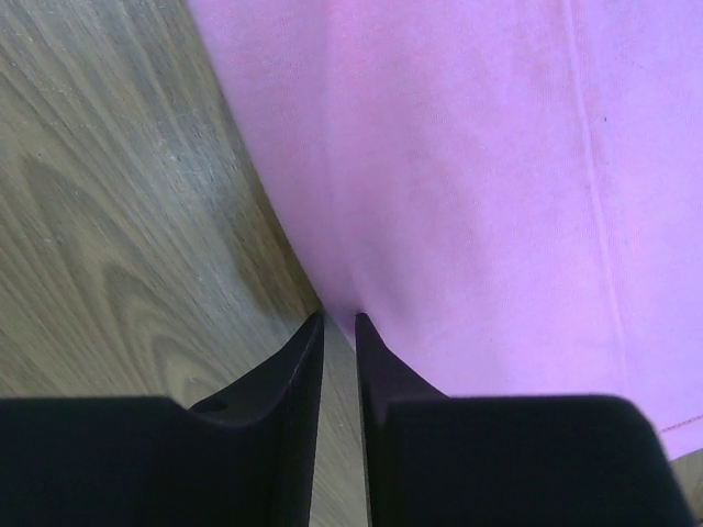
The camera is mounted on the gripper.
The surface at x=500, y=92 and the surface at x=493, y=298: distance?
In the real scene, the surface at x=500, y=92 and the surface at x=493, y=298 are separated by 2.7 inches, point to point.
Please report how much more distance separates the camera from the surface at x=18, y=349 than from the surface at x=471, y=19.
Compared with the surface at x=471, y=19, the surface at x=18, y=349 is farther from the lens by 1.4 inches.
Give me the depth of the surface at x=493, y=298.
The surface at x=493, y=298 appears at a camera distance of 5.9 inches.
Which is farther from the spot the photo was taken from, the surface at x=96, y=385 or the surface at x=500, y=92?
Of the surface at x=96, y=385 and the surface at x=500, y=92, the one farther from the camera is the surface at x=96, y=385.
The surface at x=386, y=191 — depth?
The surface at x=386, y=191 appears at a camera distance of 5.1 inches.
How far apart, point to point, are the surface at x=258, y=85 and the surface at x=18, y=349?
Taking depth into account, the surface at x=258, y=85 and the surface at x=18, y=349 are 4.7 inches apart.
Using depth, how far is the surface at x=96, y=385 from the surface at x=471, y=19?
Between the surface at x=96, y=385 and the surface at x=471, y=19, the distance is 6.6 inches.
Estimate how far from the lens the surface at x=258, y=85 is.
Looking through the camera, the surface at x=258, y=85 is about 4.4 inches away.
